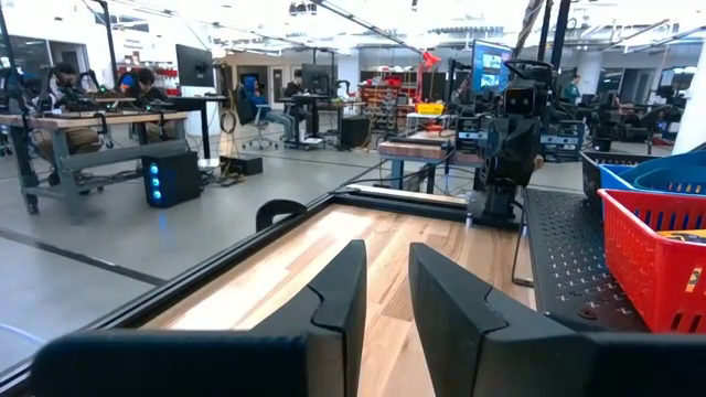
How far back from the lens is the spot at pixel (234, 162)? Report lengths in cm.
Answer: Close to 443.0 cm.
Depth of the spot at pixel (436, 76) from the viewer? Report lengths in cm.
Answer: About 450.7 cm from the camera.
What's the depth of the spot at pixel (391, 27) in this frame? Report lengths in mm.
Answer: That's 4569 mm.
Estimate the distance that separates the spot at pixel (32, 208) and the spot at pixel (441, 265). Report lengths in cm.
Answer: 445.1 cm or so.
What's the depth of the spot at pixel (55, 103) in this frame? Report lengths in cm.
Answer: 281.2 cm from the camera.
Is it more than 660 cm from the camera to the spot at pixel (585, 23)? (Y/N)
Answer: N
